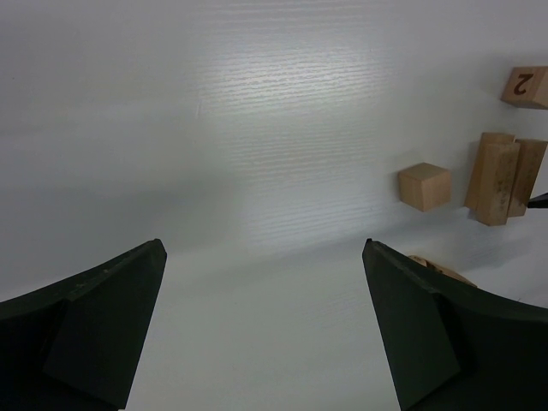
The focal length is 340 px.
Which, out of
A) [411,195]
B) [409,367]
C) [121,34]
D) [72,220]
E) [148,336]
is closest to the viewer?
[409,367]

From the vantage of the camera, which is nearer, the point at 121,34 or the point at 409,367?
the point at 409,367

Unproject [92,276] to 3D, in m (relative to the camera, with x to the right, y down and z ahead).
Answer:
(-0.055, 0.021, 0.100)

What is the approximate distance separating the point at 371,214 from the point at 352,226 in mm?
21

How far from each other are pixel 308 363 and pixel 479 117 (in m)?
0.290

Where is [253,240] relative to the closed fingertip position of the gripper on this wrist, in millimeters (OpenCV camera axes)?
(-13, 9, 123)

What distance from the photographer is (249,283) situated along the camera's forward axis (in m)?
0.285

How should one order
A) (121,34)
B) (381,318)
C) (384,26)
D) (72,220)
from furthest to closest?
(384,26) > (72,220) > (121,34) > (381,318)

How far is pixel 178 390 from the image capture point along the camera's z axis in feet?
0.979

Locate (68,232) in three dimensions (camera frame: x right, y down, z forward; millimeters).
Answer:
(-141, 18, 224)

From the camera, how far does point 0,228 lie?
0.691 feet

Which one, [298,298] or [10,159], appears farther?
[298,298]

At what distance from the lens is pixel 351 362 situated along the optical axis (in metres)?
0.361

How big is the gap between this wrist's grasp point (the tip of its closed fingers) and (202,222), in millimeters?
115

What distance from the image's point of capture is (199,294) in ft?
0.895

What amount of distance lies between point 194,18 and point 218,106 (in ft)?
0.179

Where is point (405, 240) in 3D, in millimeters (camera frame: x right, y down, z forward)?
(126, 34, 328)

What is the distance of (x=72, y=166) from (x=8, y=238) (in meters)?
0.062

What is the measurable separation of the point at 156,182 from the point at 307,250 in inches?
5.42

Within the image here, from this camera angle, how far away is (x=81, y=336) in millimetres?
87

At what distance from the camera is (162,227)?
0.244 m

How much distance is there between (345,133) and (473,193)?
0.520ft

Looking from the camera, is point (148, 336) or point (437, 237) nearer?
point (148, 336)

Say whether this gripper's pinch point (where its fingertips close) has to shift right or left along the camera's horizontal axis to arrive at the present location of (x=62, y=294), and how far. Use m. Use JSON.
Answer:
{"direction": "left", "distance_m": 0.048}

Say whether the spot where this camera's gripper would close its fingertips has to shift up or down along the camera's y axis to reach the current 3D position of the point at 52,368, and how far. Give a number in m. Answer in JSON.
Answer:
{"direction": "down", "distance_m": 0.019}

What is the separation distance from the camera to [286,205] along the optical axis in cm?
27.2

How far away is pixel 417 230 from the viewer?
0.329 meters
